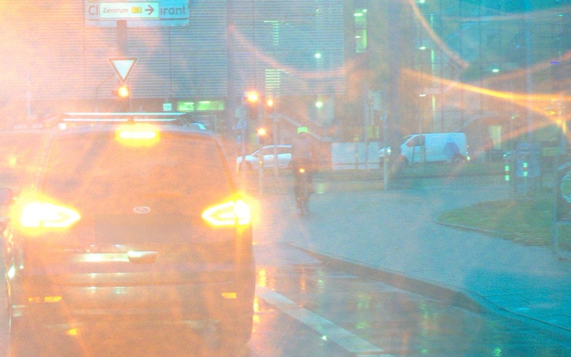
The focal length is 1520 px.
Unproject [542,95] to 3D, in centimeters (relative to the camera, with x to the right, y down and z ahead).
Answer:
(290, -93, 1726)

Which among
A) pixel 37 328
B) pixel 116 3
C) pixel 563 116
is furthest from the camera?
pixel 116 3

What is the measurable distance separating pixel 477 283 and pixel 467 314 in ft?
2.44

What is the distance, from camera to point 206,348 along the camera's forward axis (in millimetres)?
10589

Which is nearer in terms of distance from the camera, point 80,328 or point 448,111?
point 80,328

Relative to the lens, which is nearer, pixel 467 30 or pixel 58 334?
pixel 58 334

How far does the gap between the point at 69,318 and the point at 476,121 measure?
7920 mm

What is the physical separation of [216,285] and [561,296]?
749cm

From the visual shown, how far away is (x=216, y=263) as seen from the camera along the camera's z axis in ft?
35.0

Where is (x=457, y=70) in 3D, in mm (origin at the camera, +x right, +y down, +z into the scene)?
(1951, -1213, 17337)

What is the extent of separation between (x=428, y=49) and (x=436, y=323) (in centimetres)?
310

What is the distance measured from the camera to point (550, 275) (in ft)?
56.6

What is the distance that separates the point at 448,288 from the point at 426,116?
1952 millimetres

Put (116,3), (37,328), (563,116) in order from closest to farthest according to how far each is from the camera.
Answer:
(37,328) → (563,116) → (116,3)

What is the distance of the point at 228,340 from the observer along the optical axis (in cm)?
1069

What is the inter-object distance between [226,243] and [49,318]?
1.34m

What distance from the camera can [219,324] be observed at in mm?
10648

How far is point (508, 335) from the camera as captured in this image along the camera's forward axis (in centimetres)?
1713

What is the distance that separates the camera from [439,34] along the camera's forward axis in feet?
57.0

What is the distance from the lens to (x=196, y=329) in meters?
10.6

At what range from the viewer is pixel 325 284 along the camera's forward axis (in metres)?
10.9

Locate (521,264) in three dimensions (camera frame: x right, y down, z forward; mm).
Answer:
(2652, 963, 17236)

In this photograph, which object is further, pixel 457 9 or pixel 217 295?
pixel 457 9
